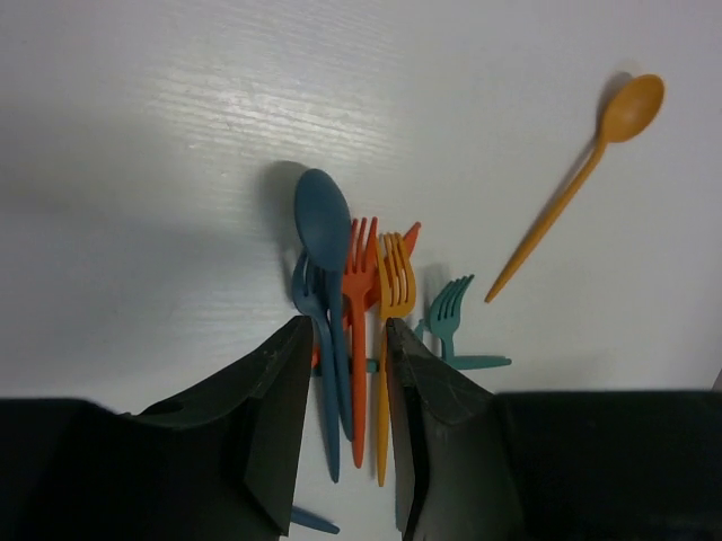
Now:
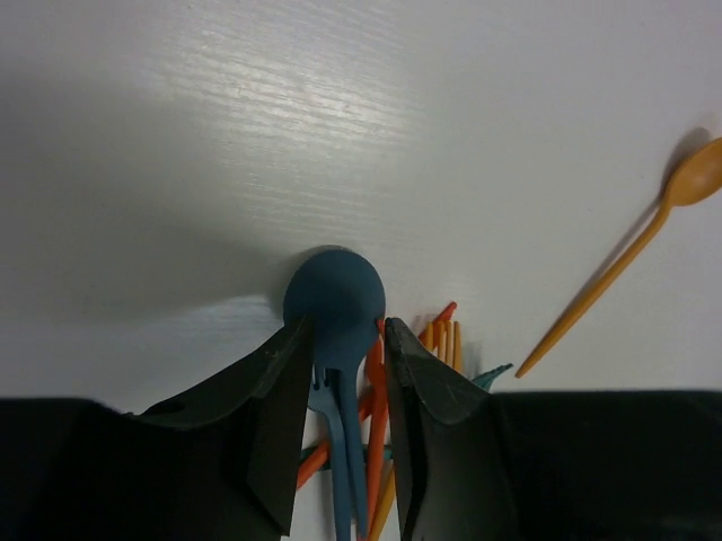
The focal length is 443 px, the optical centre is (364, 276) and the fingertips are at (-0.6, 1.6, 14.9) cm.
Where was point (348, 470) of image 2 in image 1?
[335, 378]
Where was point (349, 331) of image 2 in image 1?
[331, 246]
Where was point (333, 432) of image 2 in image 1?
[322, 336]
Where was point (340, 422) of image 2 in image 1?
[326, 323]
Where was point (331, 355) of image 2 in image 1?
[313, 259]
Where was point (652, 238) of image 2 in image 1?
[590, 173]
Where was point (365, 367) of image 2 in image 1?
[344, 277]
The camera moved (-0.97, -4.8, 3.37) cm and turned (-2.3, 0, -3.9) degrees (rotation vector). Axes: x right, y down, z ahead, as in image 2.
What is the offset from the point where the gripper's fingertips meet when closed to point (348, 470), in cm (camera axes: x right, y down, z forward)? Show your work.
Same point in image 1: (335, 378)
Lens distortion: small
Without the rotation = (335, 378) rotated by (2.3, 0, 3.9) degrees = (329, 357)
Shift in y = 357 - 470 = -113 px
Pixels from centre = 357 - 276 = 81 px
Depth = (focal length * move down - pixels from centre * move ahead) / shift = (443 * (-4.8) - 81 * 3.37) / (-113) = (-2126.4 - 272.97) / (-113) = -2399.37 / (-113) = 21.2 cm
Right of the camera = (x - centre x) * depth / focal length = (348 - 364) * 21.2 / 443 = -0.8 cm
Down from the camera = (y - centre y) * depth / focal length = (470 - 276) * 21.2 / 443 = 9.3 cm
Offset = (right, down, depth) - fingertips = (-0.8, 9.3, 21.2) - (-0.6, 1.6, 14.9) = (-0.2, 7.7, 6.3) cm
Between the fingers? no
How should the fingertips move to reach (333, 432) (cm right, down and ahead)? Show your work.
Same point in image 1: (322, 336)
Lens distortion: small
Without the rotation = (322, 336) rotated by (2.3, 0, 3.9) degrees = (319, 315)
Shift in y = 315 - 432 = -117 px
Pixels from centre = 315 - 276 = 39 px
Depth = (focal length * move down - pixels from centre * move ahead) / shift = (443 * (-4.8) - 39 * 3.37) / (-117) = (-2126.4 - 131.43) / (-117) = -2257.83 / (-117) = 19.3 cm
Right of the camera = (x - centre x) * depth / focal length = (333 - 364) * 19.3 / 443 = -1.4 cm
Down from the camera = (y - centre y) * depth / focal length = (432 - 276) * 19.3 / 443 = 6.8 cm
Offset = (right, down, depth) - fingertips = (-1.4, 6.8, 19.3) - (-0.6, 1.6, 14.9) = (-0.8, 5.2, 4.4) cm
Between the fingers? no
